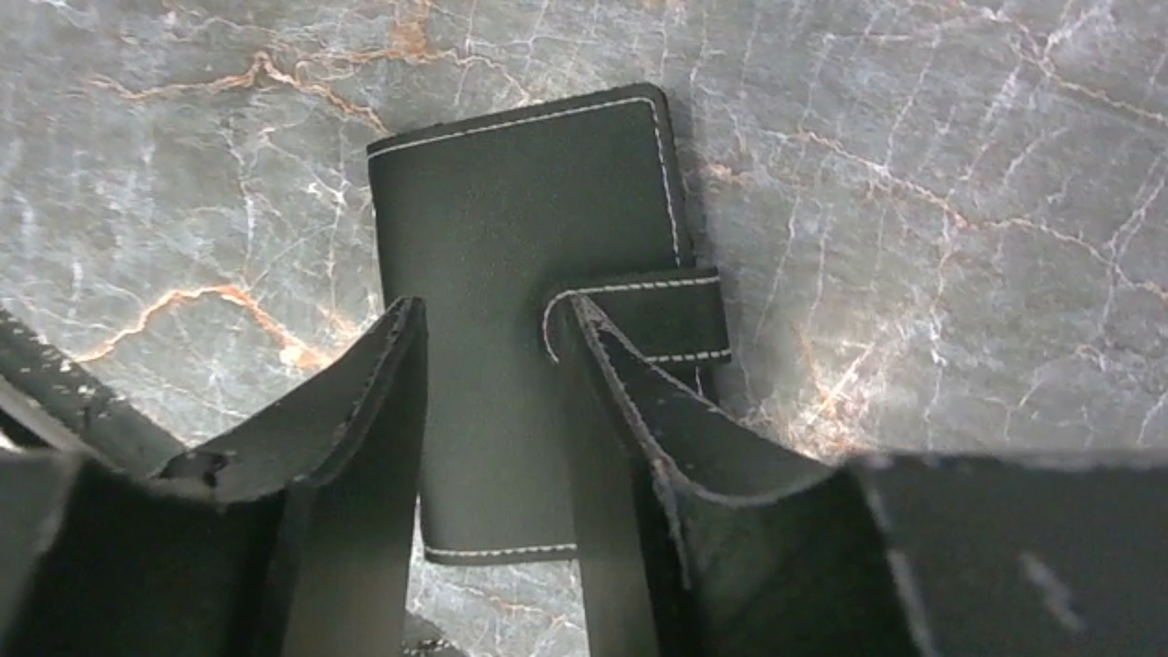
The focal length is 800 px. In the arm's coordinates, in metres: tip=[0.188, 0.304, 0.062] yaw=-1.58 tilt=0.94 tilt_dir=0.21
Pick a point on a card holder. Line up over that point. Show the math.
Card holder: at (528, 198)
Where the gripper would land: (539, 299)
Gap right in the image ≈ -0.002 m
Gap up in the image ≈ 0.023 m
Image right, in the arm's axes = (cos(yaw), sin(yaw)) = (cos(-1.58), sin(-1.58)) = (-0.009, -1.000)
Image up, in the arm's axes = (-sin(yaw), cos(yaw)) = (1.000, -0.009)
Move = gap right * image right + gap up * image up = -0.002 * (-0.009, -1.000) + 0.023 * (1.000, -0.009) = (0.023, 0.002) m
Goal = tip + move = (0.188, 0.304) + (0.023, 0.002) = (0.211, 0.306) m
Distance to move = sqrt(0.023^2 + 0.002^2) = 0.023 m
Already lined up (within 0.02 m)? 0.023 >= 0.02, so no
